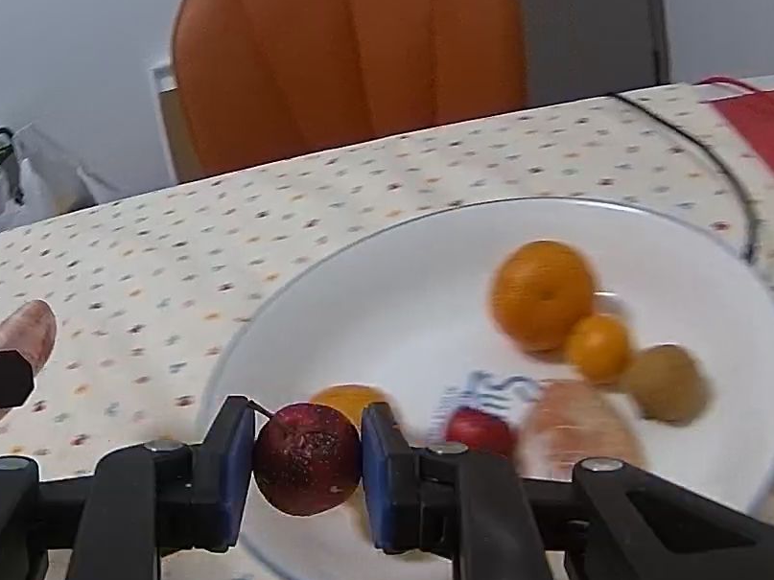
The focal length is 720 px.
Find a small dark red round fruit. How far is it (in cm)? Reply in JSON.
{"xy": [305, 466], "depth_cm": 11.9}
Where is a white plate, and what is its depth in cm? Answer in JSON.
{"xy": [396, 310], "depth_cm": 30.8}
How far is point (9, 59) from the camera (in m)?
1.927
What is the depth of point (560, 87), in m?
1.864
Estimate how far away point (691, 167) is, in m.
0.369
